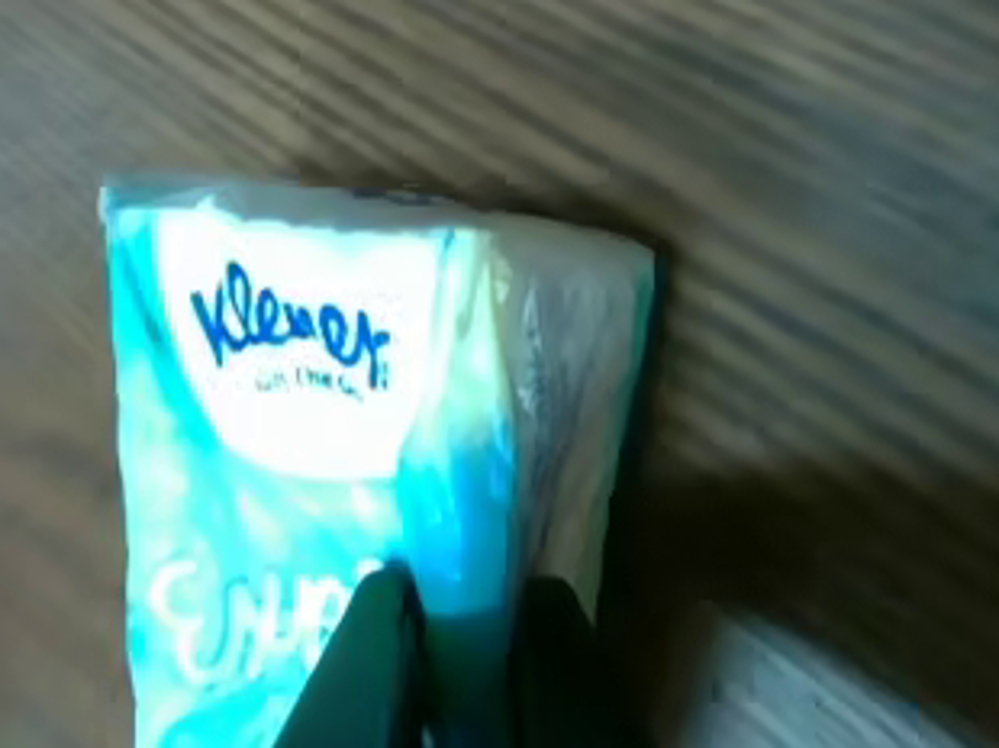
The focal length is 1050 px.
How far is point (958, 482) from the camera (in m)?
0.087
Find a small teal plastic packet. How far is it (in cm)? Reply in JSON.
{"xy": [381, 346], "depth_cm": 8.5}
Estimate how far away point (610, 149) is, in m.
0.101
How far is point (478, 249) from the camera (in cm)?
8.2
